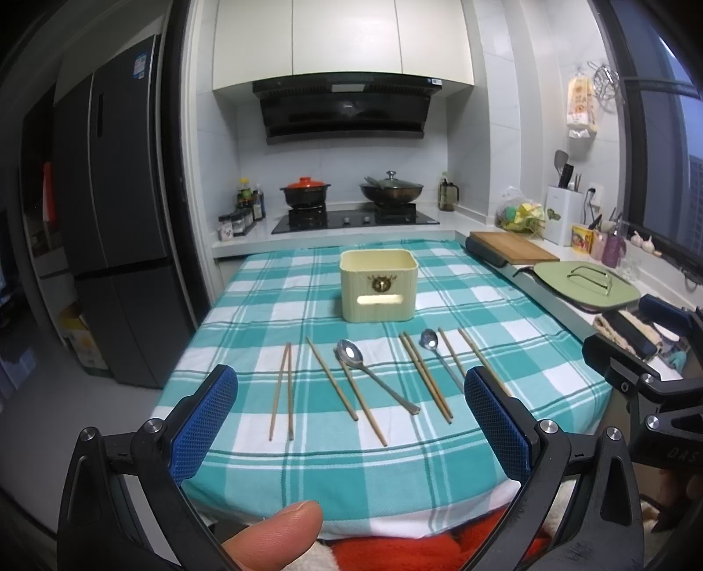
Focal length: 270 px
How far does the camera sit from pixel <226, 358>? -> 0.488 m
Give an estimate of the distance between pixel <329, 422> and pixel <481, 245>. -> 0.789 m
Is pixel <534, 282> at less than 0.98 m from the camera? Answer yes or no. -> Yes
